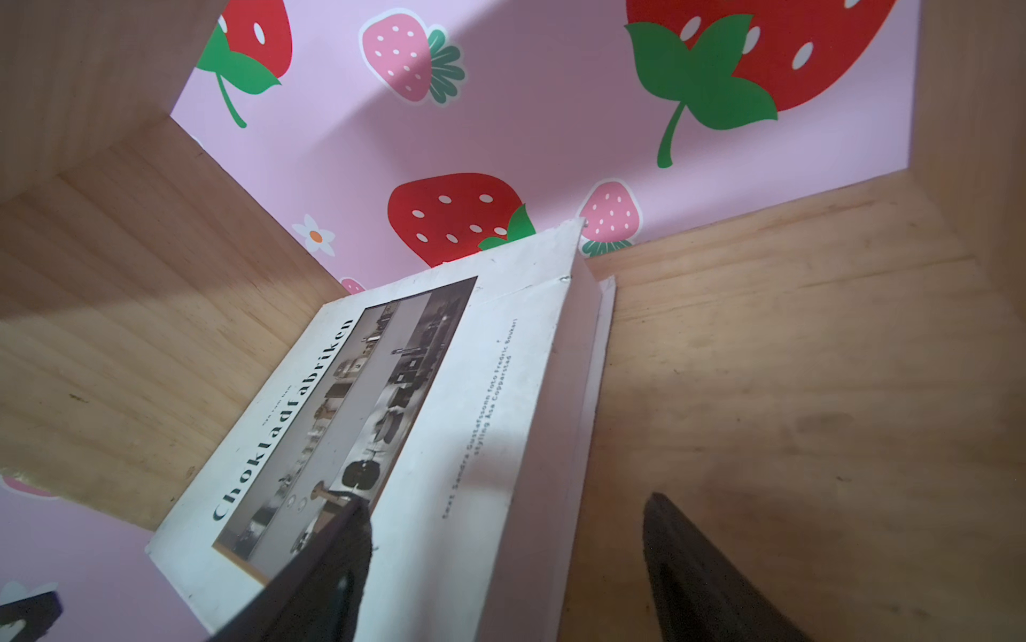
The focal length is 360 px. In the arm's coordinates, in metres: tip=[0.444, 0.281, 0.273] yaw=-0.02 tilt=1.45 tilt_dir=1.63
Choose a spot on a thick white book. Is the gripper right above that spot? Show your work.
Thick white book: pixel (425, 404)
Spot straight below the gripper: (558, 567)
Offset right in the picture ~ -0.038 m
Offset up in the picture ~ 0.055 m
Picture right, in the arm's axes = (cos(yaw), sin(yaw)) = (cos(-0.02), sin(-0.02)) = (1.000, -0.020)
Picture up, in the arm's axes = (-sin(yaw), cos(yaw)) = (0.020, 1.000)
Move = offset right * picture right + offset up * picture up = -0.038 * (1.000, -0.020) + 0.055 * (0.020, 1.000) = (-0.037, 0.056) m
Target = tip + move = (0.444, 0.281) + (-0.037, 0.056) = (0.407, 0.337) m
Length of the move = sqrt((-0.037)**2 + 0.056**2) = 0.067 m
Lined up (within 0.02 m)? 0.067 >= 0.02, so no
